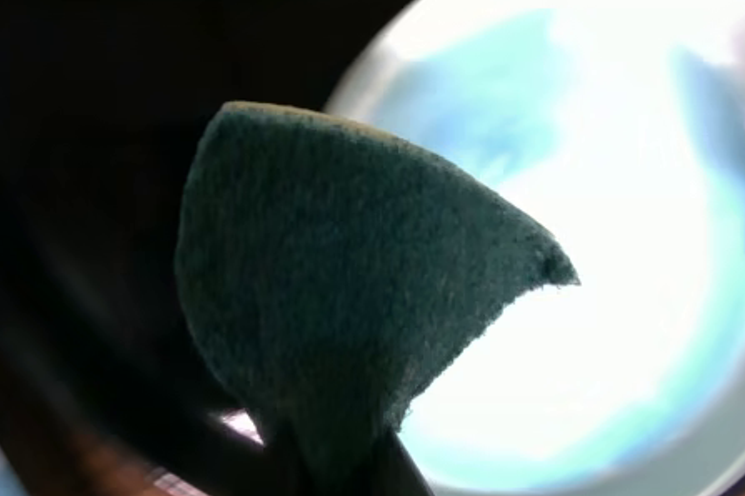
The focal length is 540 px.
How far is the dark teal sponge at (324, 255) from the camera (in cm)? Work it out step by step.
Real size ≈ 5.3 cm
Edges: (205, 357), (440, 158)
Size in the image = √((440 − 205)² + (357 − 158)²) = 308 px
Distance from the camera = focal length × real size ÷ size in the image = 540 × 5.3 ÷ 308 = 9.3 cm
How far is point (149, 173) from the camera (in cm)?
14.3
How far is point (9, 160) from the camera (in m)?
0.135
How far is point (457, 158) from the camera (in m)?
0.163
